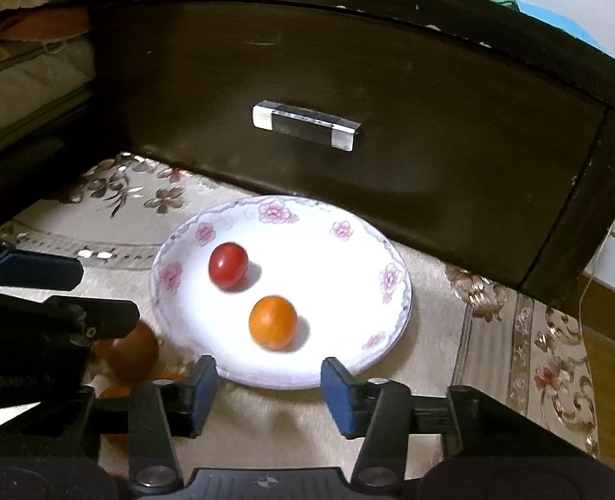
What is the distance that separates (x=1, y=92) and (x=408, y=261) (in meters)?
0.43

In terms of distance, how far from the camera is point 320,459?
190mm

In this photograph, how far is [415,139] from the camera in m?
0.28

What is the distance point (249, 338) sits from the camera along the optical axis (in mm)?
243

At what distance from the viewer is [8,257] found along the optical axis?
0.13 metres

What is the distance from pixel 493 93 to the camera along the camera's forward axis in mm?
231

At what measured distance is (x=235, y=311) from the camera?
0.26 meters

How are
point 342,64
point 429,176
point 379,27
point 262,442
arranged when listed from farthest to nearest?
point 429,176
point 342,64
point 379,27
point 262,442

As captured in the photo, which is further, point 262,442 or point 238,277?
point 238,277

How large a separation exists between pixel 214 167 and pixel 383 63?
0.20 metres

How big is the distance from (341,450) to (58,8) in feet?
1.57

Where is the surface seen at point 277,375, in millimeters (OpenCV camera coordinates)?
(-17, 73, 212)

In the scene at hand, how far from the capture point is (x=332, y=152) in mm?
315

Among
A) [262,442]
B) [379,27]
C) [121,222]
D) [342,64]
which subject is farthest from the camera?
[121,222]

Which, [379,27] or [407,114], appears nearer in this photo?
[379,27]

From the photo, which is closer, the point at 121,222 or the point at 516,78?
the point at 516,78

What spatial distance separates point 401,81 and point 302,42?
8.2 cm

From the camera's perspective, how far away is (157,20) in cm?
29.6

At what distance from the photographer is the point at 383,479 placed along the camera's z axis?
0.06 meters

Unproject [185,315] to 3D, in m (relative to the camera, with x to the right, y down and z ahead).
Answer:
(-0.080, 0.043, 0.238)

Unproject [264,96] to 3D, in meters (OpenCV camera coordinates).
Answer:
(-0.035, -0.133, 0.309)

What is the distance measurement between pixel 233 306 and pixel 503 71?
0.841ft

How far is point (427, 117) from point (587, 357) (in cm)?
24.9
